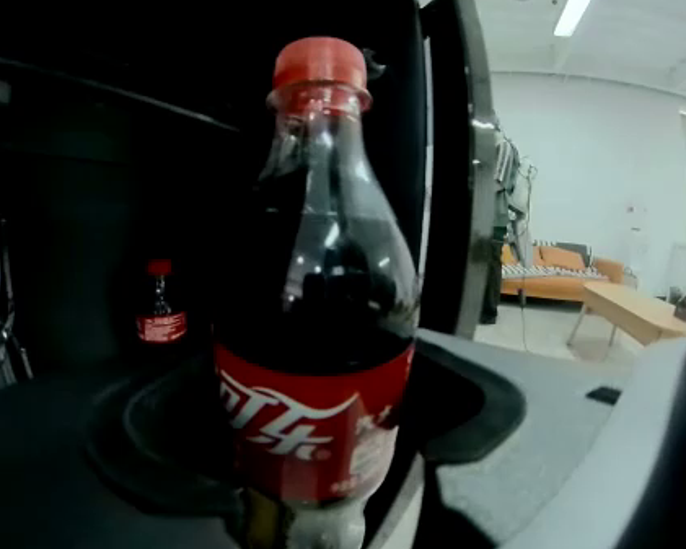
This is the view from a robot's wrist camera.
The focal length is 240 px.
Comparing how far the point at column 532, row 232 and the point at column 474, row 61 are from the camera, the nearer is the point at column 474, row 61.
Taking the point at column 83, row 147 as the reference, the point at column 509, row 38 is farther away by 1.55 m.
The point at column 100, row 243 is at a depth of 0.20 m.
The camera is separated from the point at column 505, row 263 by 2.45 m.
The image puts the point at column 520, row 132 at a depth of 2.33 m.
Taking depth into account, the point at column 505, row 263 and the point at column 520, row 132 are 1.57 m apart.
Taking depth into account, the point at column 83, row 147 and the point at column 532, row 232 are 3.52 m apart.
